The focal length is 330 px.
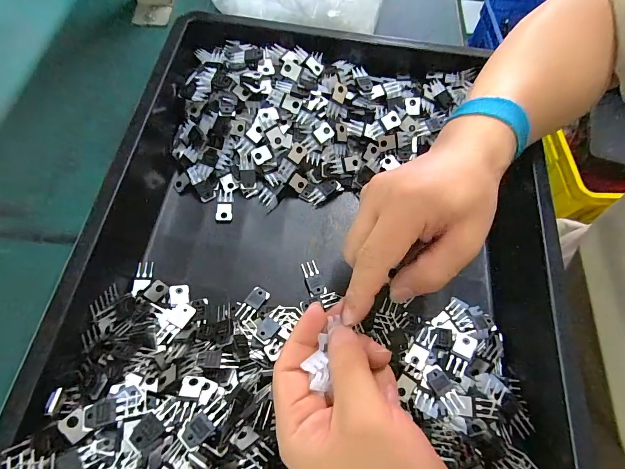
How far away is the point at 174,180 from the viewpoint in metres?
0.345

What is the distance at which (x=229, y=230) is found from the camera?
33.4cm

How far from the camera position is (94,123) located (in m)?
0.377

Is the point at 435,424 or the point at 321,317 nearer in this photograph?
the point at 321,317

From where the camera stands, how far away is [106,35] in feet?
1.393

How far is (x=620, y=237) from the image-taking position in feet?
0.925

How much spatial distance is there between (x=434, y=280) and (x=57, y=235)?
1.131 feet

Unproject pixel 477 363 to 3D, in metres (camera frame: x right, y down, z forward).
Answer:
(0.138, 0.108, 0.279)

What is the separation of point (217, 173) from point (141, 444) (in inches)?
9.39

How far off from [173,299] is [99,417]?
0.330 ft

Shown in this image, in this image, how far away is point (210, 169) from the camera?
1.095 feet

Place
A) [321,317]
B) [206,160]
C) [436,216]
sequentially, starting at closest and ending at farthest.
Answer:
[436,216] < [321,317] < [206,160]

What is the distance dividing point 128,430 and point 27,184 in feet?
0.932

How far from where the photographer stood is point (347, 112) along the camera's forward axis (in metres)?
0.350

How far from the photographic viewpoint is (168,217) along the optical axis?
1.093ft

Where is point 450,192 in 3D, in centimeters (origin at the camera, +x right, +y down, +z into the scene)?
(8.0, -2.4, 19.3)

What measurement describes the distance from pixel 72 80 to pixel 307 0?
0.963 feet

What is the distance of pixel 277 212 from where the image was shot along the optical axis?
34.4 cm

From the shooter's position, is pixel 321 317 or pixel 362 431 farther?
pixel 321 317

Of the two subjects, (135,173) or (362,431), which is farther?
(135,173)

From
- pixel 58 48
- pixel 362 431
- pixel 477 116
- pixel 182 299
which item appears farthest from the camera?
pixel 58 48

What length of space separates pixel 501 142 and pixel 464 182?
5.4cm

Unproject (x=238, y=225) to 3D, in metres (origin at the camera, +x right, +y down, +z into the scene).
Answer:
(-0.074, -0.009, 0.337)
